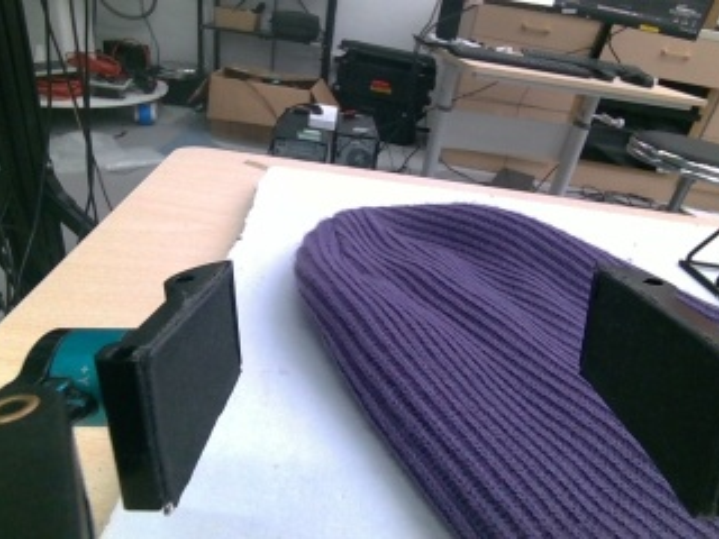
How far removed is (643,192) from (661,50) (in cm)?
74.5

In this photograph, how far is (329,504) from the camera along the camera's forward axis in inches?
6.04

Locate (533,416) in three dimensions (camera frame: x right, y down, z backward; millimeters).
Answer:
(64, 54, -177)

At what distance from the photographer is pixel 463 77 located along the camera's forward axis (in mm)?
2373

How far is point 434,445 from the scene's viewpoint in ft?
0.519

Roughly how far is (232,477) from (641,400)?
124 mm

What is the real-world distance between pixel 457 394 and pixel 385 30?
2987 millimetres

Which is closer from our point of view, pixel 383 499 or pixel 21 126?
pixel 383 499

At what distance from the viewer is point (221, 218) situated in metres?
0.349

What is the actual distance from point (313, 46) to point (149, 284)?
2.898 m

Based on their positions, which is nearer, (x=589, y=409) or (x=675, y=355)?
(x=675, y=355)

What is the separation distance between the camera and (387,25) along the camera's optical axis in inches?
109.59

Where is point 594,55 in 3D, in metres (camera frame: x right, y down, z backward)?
(0.882, -0.807, -1.806)

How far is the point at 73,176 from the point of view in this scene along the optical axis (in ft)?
6.031

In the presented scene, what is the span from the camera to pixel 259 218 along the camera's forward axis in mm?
319

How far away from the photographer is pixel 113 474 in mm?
160

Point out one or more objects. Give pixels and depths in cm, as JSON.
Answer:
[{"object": "beanie", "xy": [493, 337], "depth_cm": 21.2}]

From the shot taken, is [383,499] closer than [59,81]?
Yes
